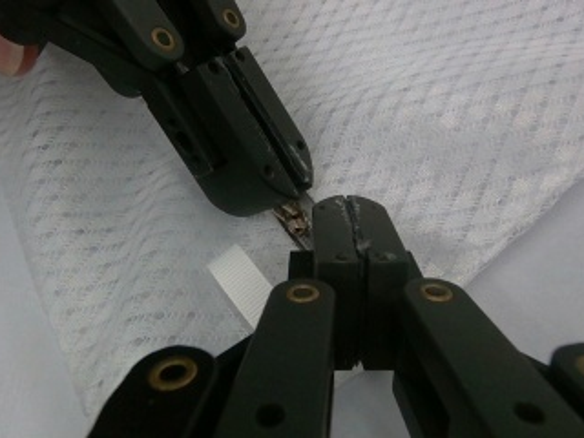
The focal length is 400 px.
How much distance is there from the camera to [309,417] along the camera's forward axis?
45mm

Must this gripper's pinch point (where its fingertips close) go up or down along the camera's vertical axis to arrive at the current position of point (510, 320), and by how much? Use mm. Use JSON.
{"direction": "down", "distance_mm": 20}

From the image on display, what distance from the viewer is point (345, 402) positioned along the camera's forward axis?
0.099 m

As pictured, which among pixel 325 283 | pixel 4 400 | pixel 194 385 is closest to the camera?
pixel 194 385

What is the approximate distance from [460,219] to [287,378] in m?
0.081

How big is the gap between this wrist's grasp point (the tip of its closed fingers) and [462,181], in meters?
0.039

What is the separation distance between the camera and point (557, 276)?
10.0cm

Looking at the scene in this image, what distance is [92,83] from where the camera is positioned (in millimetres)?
144

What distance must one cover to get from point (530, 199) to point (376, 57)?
0.074m

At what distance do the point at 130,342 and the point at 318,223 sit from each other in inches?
2.69

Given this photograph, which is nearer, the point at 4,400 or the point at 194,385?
the point at 194,385

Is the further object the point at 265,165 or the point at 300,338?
the point at 265,165

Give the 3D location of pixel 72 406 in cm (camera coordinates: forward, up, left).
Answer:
(11.6, -5.3, 6.1)

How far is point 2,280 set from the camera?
0.139 m

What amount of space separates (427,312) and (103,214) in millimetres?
114

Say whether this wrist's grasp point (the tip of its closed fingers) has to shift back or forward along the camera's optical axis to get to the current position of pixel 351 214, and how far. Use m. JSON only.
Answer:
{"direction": "back", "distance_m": 0.021}

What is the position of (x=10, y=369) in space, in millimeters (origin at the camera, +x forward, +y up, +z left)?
(125, -45, 84)

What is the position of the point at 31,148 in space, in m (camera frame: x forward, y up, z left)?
(0.139, 0.023, 0.086)

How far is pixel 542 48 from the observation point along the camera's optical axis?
12.8cm

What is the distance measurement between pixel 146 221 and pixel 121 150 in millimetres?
30

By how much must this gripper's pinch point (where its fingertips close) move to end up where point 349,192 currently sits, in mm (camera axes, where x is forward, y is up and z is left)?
(11, 15, 0)

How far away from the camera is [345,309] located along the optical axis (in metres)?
0.075

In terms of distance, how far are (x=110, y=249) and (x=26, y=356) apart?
1.55 inches

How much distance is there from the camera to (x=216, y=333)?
0.113 m

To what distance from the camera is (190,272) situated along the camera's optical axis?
12.3 cm

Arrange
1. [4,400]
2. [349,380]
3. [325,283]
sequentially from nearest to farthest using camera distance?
[325,283] → [349,380] → [4,400]
